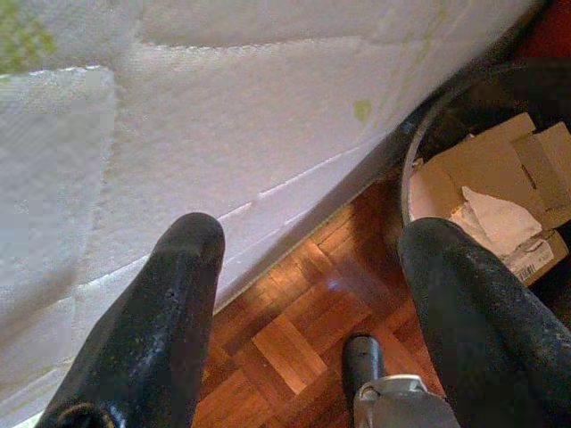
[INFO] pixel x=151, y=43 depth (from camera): 7.9 cm.
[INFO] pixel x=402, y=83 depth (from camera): 23.8 cm.
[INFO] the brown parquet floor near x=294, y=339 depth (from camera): 62.0 cm.
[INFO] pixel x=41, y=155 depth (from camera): 8.1 cm.
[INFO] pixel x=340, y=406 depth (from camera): 60.0 cm.
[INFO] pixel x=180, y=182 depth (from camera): 13.5 cm.
